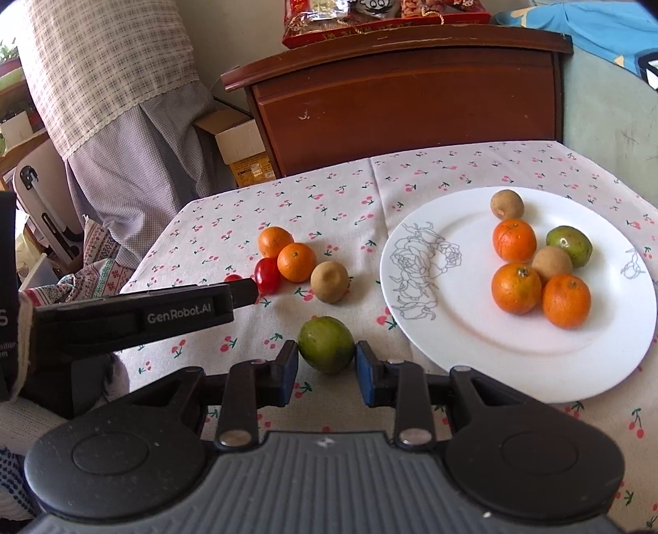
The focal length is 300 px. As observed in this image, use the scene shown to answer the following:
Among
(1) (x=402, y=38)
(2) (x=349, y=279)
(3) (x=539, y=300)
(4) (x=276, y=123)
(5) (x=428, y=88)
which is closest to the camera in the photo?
(3) (x=539, y=300)

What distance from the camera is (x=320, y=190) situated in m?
0.34

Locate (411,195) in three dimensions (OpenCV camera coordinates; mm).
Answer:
(83, -77, 280)

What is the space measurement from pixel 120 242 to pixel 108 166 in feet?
0.53

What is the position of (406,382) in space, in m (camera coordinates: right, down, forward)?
(0.024, 0.031, 0.083)

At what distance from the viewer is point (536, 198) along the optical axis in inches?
8.52

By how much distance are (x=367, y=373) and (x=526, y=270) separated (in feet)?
0.36

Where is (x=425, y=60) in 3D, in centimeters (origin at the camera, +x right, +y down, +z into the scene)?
(12.7, -27.1, 29.9)

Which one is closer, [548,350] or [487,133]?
[548,350]

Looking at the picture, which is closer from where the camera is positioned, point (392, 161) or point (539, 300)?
point (539, 300)

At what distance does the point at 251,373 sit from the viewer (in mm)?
88

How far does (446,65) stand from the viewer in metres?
0.30

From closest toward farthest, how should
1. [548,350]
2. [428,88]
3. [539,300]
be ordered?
[548,350], [539,300], [428,88]

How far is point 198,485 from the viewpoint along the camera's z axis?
0.04m

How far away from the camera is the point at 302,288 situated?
229 millimetres

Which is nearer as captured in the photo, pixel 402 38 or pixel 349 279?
pixel 349 279

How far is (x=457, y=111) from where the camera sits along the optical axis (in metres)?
0.34

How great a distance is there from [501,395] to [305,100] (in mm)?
404

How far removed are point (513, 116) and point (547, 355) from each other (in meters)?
0.36

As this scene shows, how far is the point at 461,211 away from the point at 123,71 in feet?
1.98

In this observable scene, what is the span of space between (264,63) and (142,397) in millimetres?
396

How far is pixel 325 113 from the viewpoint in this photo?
0.37 m

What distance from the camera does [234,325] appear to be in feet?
0.71
